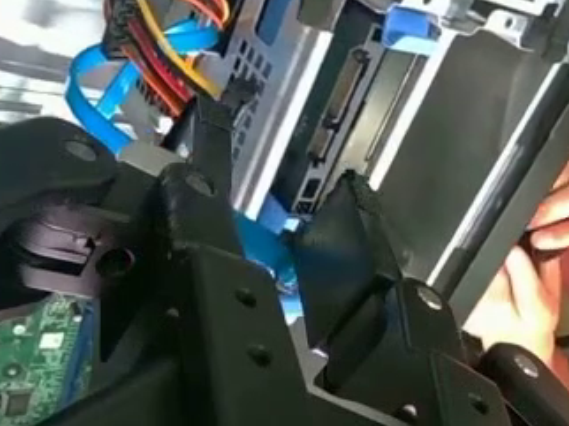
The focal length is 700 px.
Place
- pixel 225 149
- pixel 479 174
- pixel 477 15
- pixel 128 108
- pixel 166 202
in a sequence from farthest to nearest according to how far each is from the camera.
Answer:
pixel 128 108 > pixel 479 174 > pixel 477 15 > pixel 225 149 > pixel 166 202

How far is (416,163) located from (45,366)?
26.1 cm

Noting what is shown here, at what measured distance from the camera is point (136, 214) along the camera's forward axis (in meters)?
0.115

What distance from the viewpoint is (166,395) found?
78 mm

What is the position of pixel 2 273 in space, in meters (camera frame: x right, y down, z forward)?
(-0.042, 0.009, 0.102)

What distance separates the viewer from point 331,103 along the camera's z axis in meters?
0.226

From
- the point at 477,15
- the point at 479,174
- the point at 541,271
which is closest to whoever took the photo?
the point at 477,15

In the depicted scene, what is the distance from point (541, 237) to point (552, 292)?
8.3cm

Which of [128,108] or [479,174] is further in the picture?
[128,108]

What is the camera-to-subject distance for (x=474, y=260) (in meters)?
0.272

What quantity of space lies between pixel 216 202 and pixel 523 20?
0.506 feet

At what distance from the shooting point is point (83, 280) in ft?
0.358

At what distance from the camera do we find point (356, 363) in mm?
119

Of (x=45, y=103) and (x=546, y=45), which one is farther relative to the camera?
(x=45, y=103)

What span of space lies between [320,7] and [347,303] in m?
0.083

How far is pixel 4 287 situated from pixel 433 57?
0.166m

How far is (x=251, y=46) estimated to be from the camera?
0.248 meters

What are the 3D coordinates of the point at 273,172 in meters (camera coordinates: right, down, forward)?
(-0.004, -0.013, 0.234)

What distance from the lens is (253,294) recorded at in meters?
0.092

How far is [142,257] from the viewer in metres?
0.114

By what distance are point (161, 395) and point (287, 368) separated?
0.015 m

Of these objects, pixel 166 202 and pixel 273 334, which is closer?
pixel 273 334

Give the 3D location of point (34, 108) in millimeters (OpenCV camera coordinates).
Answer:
(-125, -52, 341)
